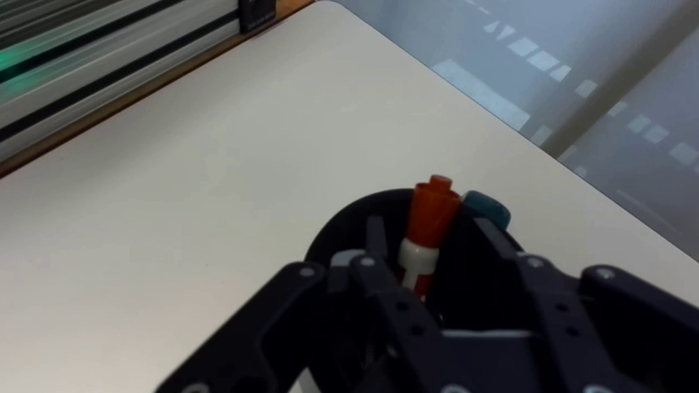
Which is at a greater distance from the camera, the point at (123,349) or the red marker located at (435,216)?

The point at (123,349).

Tell me the distance between the point at (109,132) and the red marker located at (435,216).

22.9 cm.

Of the point at (653,91) and the point at (109,132), which sits deeper in the scene?

The point at (653,91).

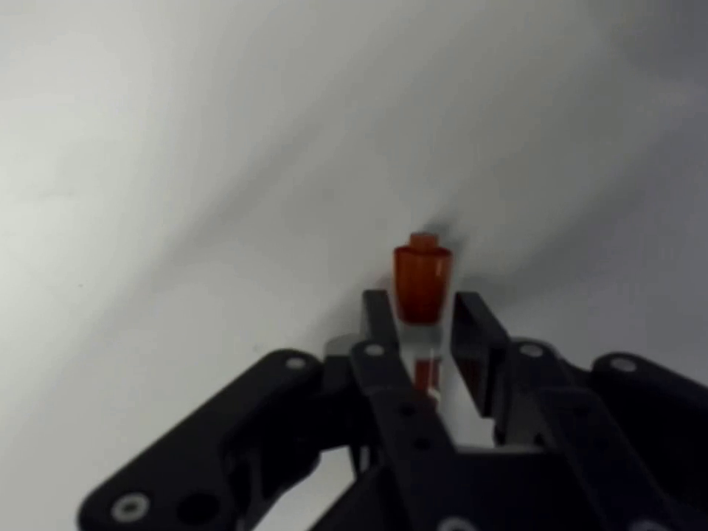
Which is at a greater distance from the camera, the point at (158,450) or the point at (415,29)?

The point at (415,29).

Tell me the distance between the point at (415,29) and the red cap located at (422,287).

8.6 cm.

Of the point at (108,377) and the point at (319,372), which sits deeper in the scene?

The point at (108,377).

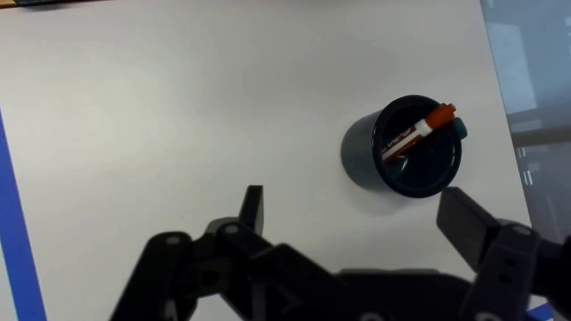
Which is at a greater distance from the camera, the red marker located at (419,130) or the point at (535,243)?

The red marker located at (419,130).

Tell me the distance between the point at (87,234) and the dark teal mug located at (362,151).

30.1 cm.

Of the point at (476,227) and the dark teal mug located at (362,151), which sits deeper in the scene?

The dark teal mug located at (362,151).

